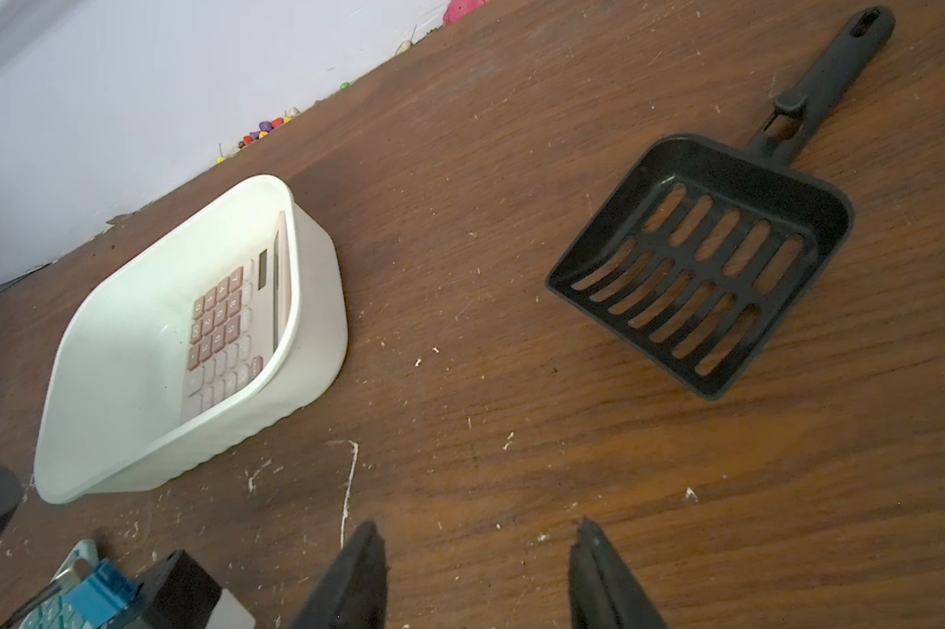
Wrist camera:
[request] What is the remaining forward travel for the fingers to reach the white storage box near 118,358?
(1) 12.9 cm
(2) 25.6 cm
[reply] (2)
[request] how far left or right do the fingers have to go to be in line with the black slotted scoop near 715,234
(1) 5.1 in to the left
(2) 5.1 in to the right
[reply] (2)
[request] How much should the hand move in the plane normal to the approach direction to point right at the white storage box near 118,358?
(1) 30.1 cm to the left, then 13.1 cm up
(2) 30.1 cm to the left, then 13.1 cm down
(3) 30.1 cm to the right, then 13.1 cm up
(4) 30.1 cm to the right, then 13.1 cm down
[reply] (2)
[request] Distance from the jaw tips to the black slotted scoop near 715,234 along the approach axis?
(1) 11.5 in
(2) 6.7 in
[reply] (2)
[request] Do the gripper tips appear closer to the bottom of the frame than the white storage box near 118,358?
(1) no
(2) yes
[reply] (2)
